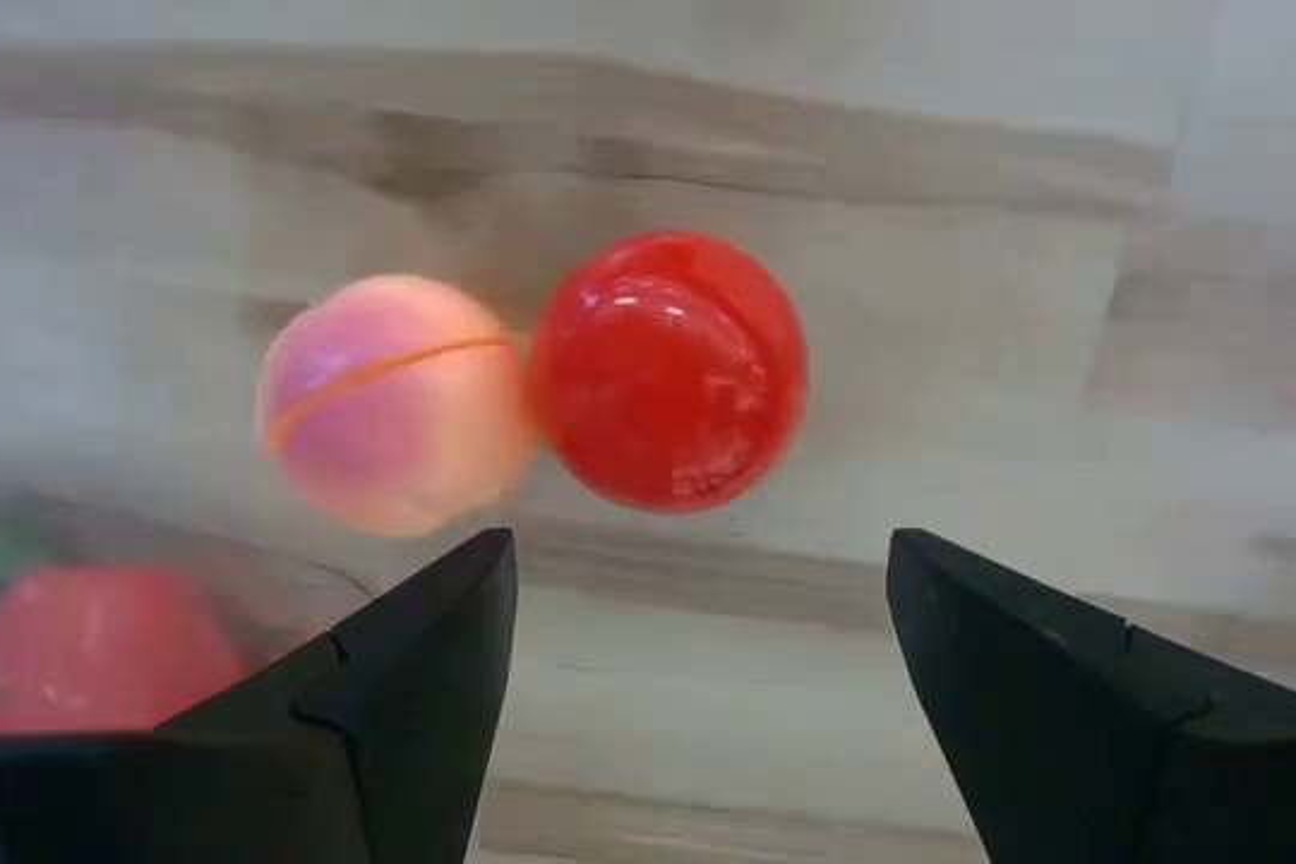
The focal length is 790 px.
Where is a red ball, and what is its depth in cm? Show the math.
Pixel: (670, 346)
Edges: (589, 262), (752, 485)
Span in the image = √((752 − 589)² + (485 − 262)²) = 276 px
Actual span ≈ 5.1 cm
Distance from the camera = focal length × actual span ÷ span in the image = 790 × 5.1 ÷ 276 = 14.6 cm
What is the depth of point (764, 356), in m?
0.139
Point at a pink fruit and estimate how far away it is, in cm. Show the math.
Pixel: (394, 421)
Edges: (278, 464), (512, 347)
Span in the image = √((512 − 278)² + (464 − 347)²) = 262 px
Actual span ≈ 5.0 cm
Distance from the camera = focal length × actual span ÷ span in the image = 790 × 5.0 ÷ 262 = 15.1 cm
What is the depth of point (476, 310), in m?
0.153
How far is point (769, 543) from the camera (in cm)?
18.9
